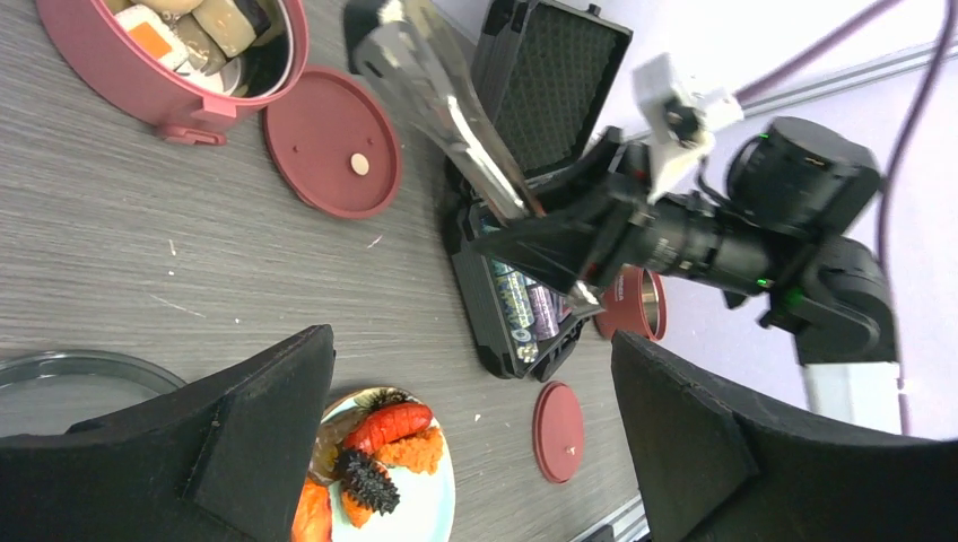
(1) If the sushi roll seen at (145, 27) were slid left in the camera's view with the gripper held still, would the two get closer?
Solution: no
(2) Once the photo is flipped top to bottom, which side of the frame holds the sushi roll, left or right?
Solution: left
